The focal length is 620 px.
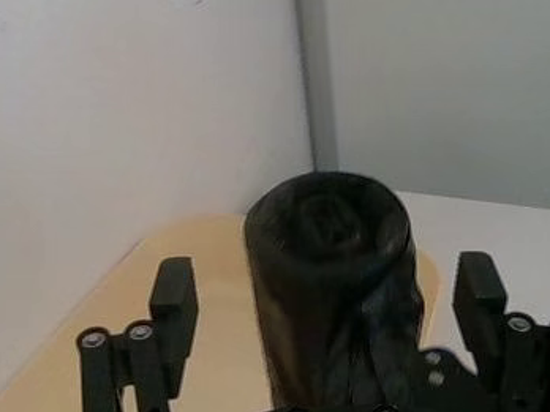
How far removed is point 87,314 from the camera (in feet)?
1.673

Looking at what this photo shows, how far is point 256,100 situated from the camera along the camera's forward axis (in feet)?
2.558

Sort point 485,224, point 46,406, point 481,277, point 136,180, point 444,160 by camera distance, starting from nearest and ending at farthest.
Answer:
point 481,277 → point 46,406 → point 136,180 → point 485,224 → point 444,160

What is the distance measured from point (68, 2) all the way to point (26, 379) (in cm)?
27.7

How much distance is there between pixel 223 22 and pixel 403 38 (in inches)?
10.35

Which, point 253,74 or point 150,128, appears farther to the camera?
point 253,74

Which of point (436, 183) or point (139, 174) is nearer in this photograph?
point (139, 174)

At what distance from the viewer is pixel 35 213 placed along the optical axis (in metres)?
0.460

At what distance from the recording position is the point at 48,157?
46.5 centimetres

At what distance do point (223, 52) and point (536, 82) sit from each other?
407 millimetres

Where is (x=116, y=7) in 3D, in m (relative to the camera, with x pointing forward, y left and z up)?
(0.519, 0.130, 0.163)

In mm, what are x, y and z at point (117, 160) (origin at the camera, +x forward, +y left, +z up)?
(538, 133, 39)

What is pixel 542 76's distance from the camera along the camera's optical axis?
78.3cm

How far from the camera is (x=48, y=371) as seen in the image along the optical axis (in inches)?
18.37

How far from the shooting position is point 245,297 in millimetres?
604

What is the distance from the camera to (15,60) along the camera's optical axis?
429 millimetres

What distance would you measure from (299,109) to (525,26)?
328 millimetres

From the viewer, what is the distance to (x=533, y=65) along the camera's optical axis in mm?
780

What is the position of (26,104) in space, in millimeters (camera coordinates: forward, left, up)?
(440, 172, 70)

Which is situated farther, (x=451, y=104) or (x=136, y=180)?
(x=451, y=104)

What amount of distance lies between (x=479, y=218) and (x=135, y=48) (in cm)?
43.1

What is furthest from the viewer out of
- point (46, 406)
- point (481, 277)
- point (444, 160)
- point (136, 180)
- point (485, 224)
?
point (444, 160)

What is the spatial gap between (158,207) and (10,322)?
0.638 feet
